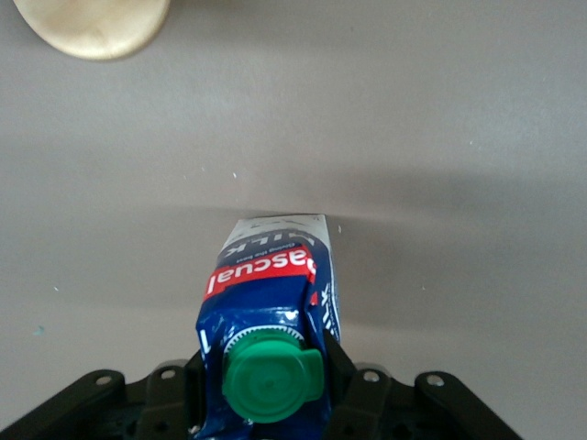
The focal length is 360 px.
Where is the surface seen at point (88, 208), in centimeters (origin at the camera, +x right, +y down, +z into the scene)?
(-18.7, -1.4, 31.8)

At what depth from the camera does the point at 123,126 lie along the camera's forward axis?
30.0 cm

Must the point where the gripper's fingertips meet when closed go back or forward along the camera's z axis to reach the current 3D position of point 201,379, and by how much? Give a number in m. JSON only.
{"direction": "back", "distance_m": 0.044}

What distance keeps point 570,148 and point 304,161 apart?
0.22 metres

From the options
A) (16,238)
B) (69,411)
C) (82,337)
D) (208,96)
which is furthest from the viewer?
(82,337)

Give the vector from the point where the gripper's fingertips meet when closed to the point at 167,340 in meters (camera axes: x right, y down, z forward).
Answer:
(-0.116, 0.052, 0.182)

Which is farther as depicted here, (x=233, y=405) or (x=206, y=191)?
(x=206, y=191)

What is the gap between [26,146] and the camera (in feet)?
1.00

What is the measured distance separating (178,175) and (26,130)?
0.14 meters

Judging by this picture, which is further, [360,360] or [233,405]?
[360,360]

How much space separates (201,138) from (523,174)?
27.4 cm

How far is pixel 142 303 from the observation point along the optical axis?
1.108ft

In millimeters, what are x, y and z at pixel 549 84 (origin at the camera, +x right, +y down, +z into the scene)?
(203, -111, 282)

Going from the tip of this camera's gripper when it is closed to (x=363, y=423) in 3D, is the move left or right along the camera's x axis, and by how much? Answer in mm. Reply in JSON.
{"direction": "right", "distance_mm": 27}

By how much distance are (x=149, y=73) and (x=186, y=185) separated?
9.5cm

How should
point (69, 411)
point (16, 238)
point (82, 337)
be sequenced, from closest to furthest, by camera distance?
point (69, 411) → point (16, 238) → point (82, 337)

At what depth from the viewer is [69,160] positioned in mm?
308

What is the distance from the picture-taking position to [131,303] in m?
0.34

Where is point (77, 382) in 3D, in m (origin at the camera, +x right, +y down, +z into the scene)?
(-0.062, 0.045, 0.100)

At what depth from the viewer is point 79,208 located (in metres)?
0.32

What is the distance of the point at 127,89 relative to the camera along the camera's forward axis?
29.3 cm

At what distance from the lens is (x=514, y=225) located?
309mm

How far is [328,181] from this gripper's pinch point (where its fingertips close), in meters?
0.18

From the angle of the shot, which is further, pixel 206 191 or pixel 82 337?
pixel 82 337

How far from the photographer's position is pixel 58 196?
316 millimetres

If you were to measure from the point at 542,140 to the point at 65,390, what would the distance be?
350mm

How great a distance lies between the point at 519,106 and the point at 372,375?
27.3cm
